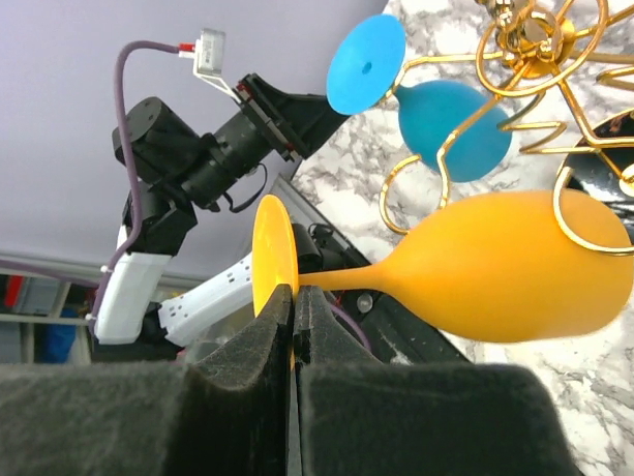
So which is further, the spot at pixel (x=140, y=134) or the spot at pixel (x=374, y=181)?
=> spot at pixel (x=374, y=181)
So which is further, the spot at pixel (x=439, y=181) or the spot at pixel (x=23, y=439)?
=> spot at pixel (x=439, y=181)
So which is further, the spot at pixel (x=205, y=20) or the spot at pixel (x=560, y=302)?
=> spot at pixel (x=205, y=20)
